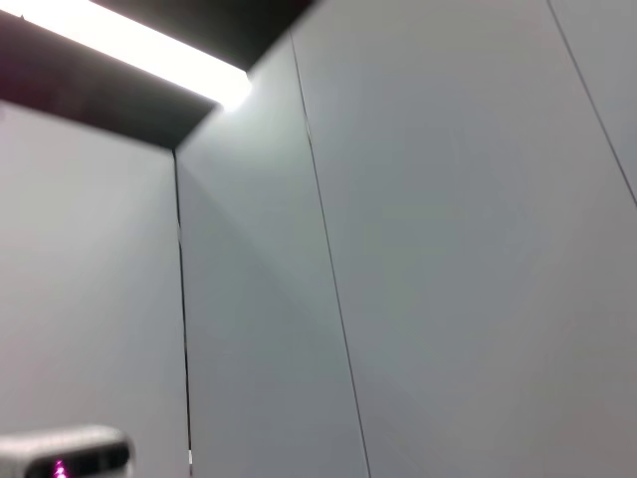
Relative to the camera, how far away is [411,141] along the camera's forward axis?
2.499 ft

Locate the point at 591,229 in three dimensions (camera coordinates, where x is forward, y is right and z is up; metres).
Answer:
(0.582, 0.255, 0.011)

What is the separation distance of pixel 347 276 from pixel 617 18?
434mm

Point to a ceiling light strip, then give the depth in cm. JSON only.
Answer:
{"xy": [130, 51], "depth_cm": 143.5}

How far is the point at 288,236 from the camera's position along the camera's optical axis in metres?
0.934

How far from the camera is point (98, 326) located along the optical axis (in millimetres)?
1023

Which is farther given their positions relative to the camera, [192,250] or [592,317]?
[192,250]

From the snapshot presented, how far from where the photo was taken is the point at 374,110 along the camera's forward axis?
818 millimetres

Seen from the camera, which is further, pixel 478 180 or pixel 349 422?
pixel 349 422

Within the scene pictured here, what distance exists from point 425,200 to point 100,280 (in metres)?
0.619

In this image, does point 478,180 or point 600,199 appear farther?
point 478,180

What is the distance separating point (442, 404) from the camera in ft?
2.241

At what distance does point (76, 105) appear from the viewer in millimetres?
2500

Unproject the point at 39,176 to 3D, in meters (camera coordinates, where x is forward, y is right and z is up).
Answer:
(1.062, -0.499, 0.111)

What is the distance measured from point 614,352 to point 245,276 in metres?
0.603

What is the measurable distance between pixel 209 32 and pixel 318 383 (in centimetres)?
192.5

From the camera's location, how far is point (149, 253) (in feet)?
3.744

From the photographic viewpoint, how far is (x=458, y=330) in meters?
0.680
